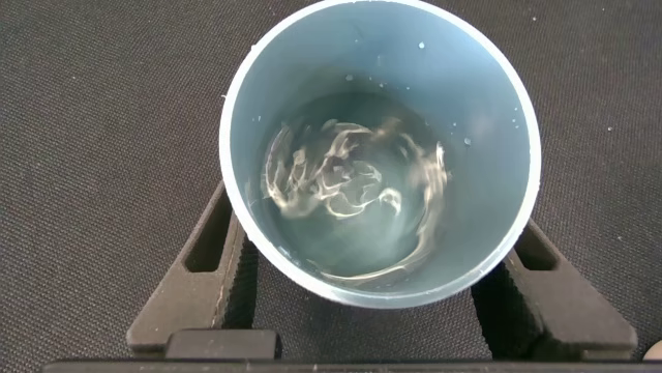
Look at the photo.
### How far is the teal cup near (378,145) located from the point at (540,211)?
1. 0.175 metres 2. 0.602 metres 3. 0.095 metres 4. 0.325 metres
3

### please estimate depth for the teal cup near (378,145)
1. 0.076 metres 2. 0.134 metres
2

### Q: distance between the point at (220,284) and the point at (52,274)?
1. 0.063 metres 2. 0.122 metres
2

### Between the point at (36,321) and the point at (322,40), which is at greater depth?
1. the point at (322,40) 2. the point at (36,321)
2

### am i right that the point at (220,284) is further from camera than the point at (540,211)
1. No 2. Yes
1

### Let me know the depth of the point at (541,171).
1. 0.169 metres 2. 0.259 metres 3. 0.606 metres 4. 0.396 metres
1

